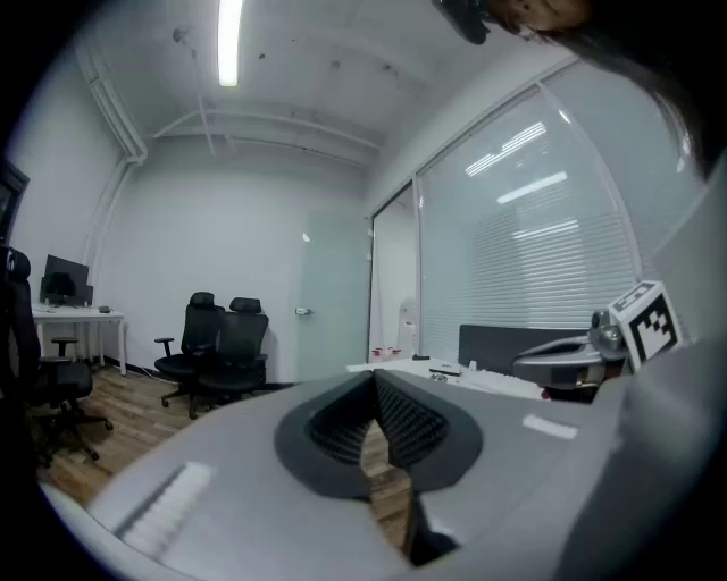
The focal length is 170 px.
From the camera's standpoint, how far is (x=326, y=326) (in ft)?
6.267

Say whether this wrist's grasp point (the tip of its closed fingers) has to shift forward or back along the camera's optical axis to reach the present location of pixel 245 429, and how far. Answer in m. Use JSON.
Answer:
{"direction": "back", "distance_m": 0.064}

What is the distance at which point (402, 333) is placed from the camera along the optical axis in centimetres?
236.2

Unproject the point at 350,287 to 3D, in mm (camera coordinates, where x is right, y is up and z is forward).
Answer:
(-183, 4, 2031)

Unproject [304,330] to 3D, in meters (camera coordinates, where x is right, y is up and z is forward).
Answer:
(-0.682, -0.482, 1.826)

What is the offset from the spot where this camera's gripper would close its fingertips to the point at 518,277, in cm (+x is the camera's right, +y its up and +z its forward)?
(70.6, 10.3, 53.1)

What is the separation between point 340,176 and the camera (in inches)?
85.11

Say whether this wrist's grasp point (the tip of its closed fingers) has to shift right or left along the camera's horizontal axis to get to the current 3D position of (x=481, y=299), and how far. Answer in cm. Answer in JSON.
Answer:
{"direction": "right", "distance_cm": 61.0}

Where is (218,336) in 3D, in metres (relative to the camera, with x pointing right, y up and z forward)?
(-1.430, -0.473, 1.325)

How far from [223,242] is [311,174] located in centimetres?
141.5

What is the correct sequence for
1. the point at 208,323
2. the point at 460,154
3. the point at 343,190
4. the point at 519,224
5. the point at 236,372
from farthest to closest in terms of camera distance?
the point at 343,190, the point at 208,323, the point at 236,372, the point at 460,154, the point at 519,224

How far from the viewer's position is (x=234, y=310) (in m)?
1.492

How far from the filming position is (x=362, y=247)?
2132mm

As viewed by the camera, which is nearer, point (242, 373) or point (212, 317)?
point (242, 373)

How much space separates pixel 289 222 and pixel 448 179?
66.72 inches

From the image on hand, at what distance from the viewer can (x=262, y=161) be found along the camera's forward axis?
1.726 meters

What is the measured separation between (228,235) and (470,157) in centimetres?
233.2

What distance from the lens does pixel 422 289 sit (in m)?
1.243

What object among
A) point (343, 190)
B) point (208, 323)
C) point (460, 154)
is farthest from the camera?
point (343, 190)

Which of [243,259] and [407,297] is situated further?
[407,297]

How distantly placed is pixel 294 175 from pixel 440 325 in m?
2.383

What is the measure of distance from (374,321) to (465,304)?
1448 millimetres

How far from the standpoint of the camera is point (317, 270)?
1924 millimetres

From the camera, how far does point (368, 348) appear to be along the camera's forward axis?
1.969m

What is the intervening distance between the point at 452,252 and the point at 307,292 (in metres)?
1.511

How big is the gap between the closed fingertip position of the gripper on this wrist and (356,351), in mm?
2009

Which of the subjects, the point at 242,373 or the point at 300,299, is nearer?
the point at 242,373
